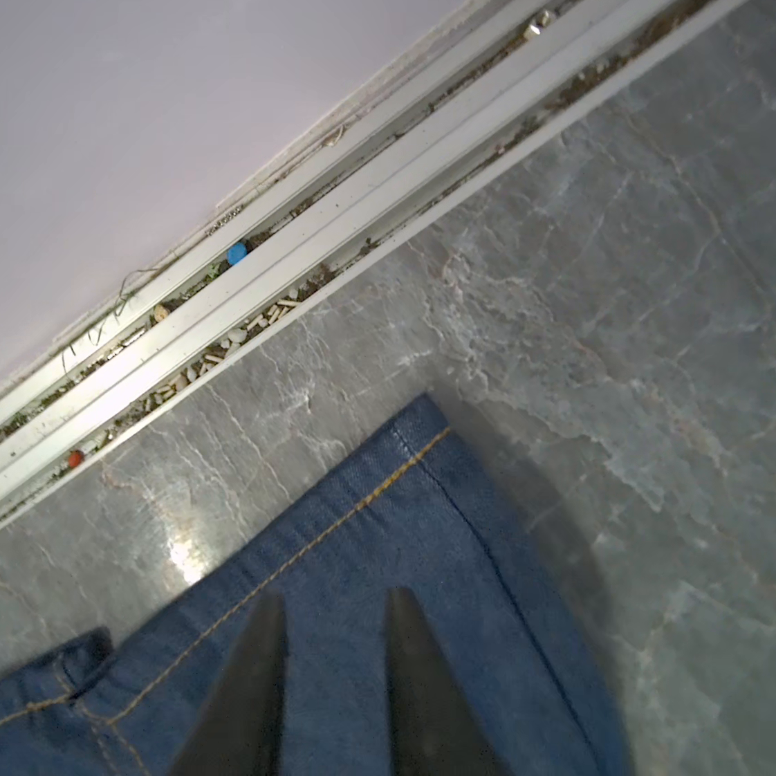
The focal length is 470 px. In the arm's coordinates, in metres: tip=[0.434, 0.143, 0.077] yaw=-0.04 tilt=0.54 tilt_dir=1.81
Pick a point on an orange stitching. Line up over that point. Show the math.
Orange stitching: pixel (439, 437)
Spot straight below the gripper: (349, 529)
Error right in the image ~ 0.030 m
Error up in the image ~ 0.029 m
Image right, in the arm's axes = (cos(yaw), sin(yaw)) = (cos(-0.04), sin(-0.04)) = (0.999, -0.040)
Image up, in the arm's axes = (-sin(yaw), cos(yaw)) = (0.040, 0.999)
Move = error right * image right + error up * image up = 0.030 * (0.999, -0.040) + 0.029 * (0.040, 0.999) = (0.031, 0.028) m
New position = tip + move = (0.434, 0.143) + (0.031, 0.028) = (0.465, 0.171) m
Length of the move = sqrt(0.031**2 + 0.028**2) = 0.042 m
Lined up before the move (within 0.02 m)? 0.042 >= 0.02, so no
